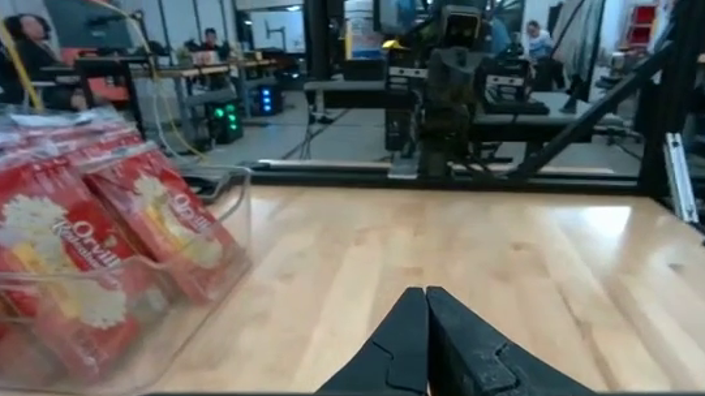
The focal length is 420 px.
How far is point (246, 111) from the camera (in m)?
5.453
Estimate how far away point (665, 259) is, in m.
0.493
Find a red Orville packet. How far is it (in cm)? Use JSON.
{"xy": [136, 183], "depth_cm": 40.0}
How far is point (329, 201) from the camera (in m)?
0.688
